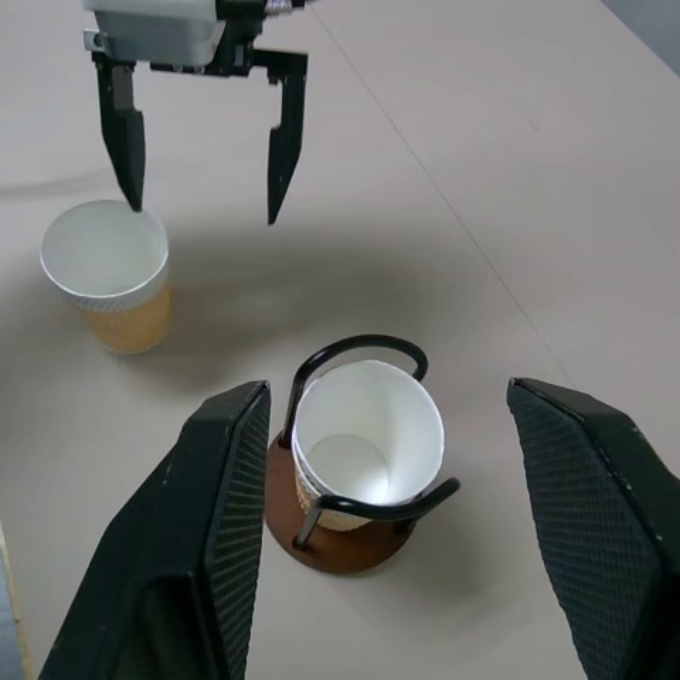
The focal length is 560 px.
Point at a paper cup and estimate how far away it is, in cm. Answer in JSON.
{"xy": [104, 254], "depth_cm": 34.7}
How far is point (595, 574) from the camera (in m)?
0.071
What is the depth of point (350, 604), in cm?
32.1
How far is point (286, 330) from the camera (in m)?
0.402
